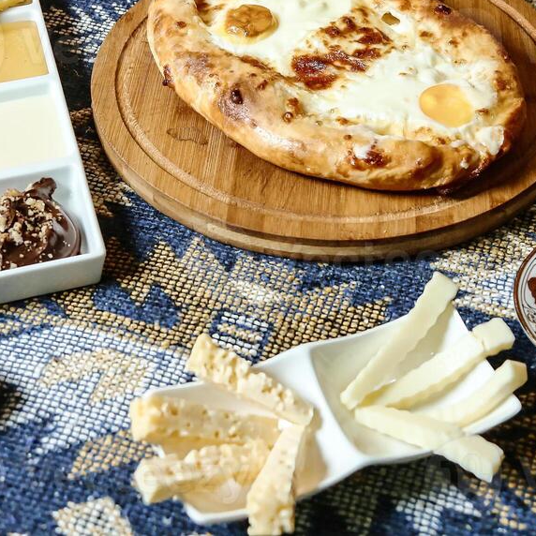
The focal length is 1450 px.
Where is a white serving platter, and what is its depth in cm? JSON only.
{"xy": [331, 416], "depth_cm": 77.7}
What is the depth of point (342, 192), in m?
0.905
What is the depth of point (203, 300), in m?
0.867
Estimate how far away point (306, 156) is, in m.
0.896
